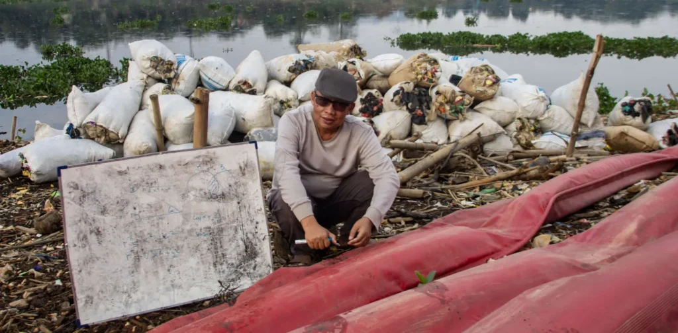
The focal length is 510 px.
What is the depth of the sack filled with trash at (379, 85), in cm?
487.9
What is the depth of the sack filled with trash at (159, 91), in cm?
438.3
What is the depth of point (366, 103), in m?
4.547
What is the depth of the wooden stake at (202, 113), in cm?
282.6
